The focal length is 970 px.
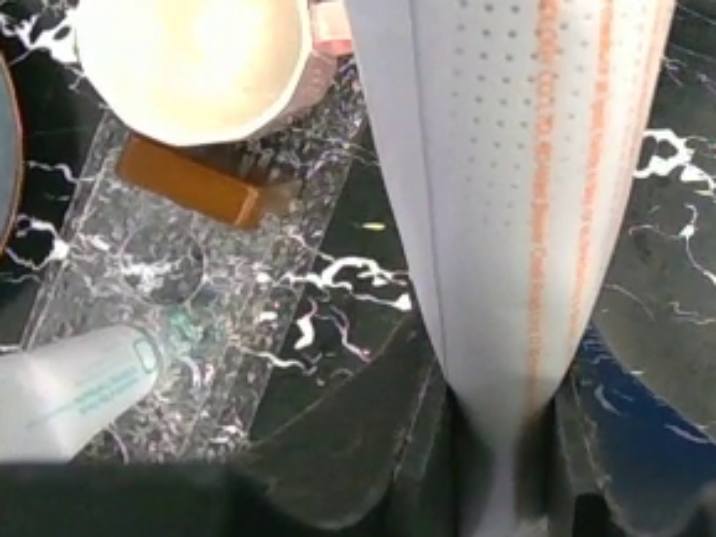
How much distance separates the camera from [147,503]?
0.036 m

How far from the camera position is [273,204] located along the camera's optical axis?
1.386 ft

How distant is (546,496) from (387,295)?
35.8cm

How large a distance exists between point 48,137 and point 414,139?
0.441m

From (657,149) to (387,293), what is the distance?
14.7 centimetres

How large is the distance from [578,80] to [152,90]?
30.5 centimetres

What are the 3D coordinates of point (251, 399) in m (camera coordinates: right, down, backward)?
(-0.050, 0.063, -0.493)

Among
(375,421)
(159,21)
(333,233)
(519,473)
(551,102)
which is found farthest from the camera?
(333,233)

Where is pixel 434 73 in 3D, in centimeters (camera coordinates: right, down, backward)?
(0.6, -1.5, -7.2)

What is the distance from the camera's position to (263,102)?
1.159ft

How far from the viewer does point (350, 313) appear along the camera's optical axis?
18.83 inches

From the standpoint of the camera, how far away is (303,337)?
0.484 m

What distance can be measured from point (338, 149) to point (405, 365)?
1.195 ft

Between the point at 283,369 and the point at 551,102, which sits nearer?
the point at 551,102

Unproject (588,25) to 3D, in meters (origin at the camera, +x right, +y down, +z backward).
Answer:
(0.016, -0.017, -0.067)

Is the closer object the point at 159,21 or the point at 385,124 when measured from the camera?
the point at 385,124

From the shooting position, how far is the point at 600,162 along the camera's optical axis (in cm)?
7.9

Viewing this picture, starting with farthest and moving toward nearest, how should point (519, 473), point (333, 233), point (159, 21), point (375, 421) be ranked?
point (333, 233) > point (159, 21) > point (519, 473) > point (375, 421)

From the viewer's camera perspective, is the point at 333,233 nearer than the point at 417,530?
No

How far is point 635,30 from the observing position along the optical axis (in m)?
0.070

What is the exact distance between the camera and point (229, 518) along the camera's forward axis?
40 mm

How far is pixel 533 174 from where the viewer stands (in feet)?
0.254

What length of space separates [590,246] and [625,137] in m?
0.012
